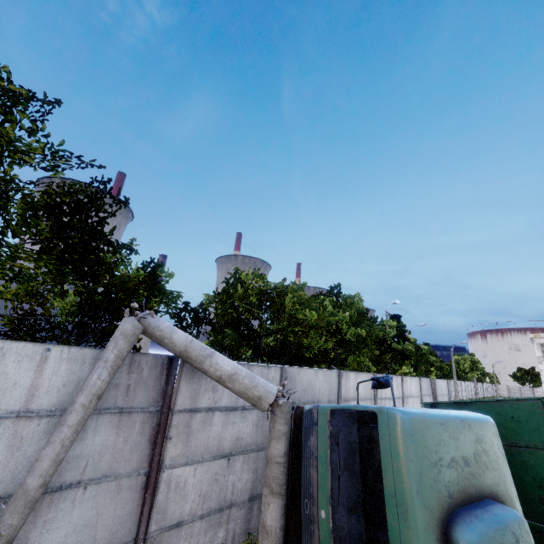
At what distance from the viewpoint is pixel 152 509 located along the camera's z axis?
453 cm

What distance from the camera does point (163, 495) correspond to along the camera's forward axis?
15.3 feet

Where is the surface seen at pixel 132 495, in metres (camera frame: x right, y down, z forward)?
(-2.28, 3.63, 4.43)

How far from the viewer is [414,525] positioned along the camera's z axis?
3.13 metres

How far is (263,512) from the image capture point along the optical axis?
183 inches

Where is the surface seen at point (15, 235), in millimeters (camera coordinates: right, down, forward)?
(-5005, -722, 5312)

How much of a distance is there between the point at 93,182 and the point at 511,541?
40.8ft

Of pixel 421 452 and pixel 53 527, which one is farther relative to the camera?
pixel 53 527

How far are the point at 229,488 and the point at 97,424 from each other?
3091 millimetres

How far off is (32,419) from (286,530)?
14.8ft

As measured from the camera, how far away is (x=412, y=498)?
3.24m

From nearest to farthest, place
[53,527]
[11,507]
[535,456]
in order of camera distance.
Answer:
[11,507] → [53,527] → [535,456]

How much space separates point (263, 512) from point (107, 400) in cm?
324

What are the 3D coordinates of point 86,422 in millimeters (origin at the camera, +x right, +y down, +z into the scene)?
(-2674, 2160, 3916)

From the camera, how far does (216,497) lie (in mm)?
5359

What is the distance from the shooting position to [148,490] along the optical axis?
4.56 m

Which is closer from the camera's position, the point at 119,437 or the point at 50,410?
the point at 50,410

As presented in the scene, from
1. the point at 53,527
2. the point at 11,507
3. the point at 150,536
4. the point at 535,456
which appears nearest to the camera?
the point at 11,507

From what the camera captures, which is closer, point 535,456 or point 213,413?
point 535,456

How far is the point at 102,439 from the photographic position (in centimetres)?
426

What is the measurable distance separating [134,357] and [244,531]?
4.48 m

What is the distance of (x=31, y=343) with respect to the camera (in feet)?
12.6

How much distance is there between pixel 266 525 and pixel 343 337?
782 cm
